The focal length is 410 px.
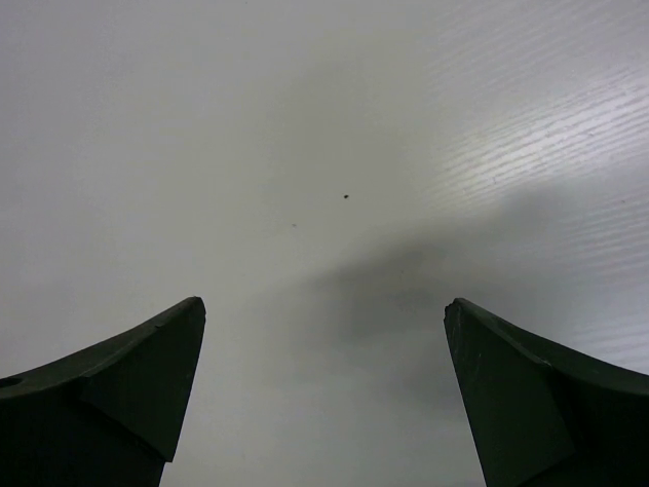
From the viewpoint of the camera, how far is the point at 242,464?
1.014ft

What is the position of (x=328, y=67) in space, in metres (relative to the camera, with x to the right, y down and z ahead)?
(0.002, -0.105, 0.240)

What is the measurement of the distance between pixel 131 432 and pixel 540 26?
231mm

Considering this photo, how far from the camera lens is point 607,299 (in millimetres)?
191

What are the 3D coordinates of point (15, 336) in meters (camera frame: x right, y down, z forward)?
(-0.329, 0.099, 0.430)

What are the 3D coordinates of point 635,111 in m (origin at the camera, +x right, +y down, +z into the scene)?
(0.140, -0.060, 0.179)

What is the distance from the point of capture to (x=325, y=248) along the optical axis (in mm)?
255

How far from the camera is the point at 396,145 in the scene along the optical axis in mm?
228

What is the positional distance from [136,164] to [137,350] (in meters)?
0.261

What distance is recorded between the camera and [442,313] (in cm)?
22.8

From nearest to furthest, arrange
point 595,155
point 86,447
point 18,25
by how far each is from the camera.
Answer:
point 86,447
point 595,155
point 18,25

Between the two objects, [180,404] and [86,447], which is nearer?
[86,447]

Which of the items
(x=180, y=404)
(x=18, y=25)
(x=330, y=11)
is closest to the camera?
(x=180, y=404)

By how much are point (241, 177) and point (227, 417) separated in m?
0.183

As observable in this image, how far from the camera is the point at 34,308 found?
1.341 ft

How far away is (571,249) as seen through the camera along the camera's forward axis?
7.70 inches

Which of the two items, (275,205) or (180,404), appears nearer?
(180,404)

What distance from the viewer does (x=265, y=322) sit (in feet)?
0.927

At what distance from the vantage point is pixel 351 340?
0.835 ft

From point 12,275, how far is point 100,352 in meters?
0.423

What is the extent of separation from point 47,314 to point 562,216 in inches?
17.69

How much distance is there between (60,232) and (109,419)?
1.163 feet

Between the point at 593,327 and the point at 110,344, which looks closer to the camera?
the point at 110,344
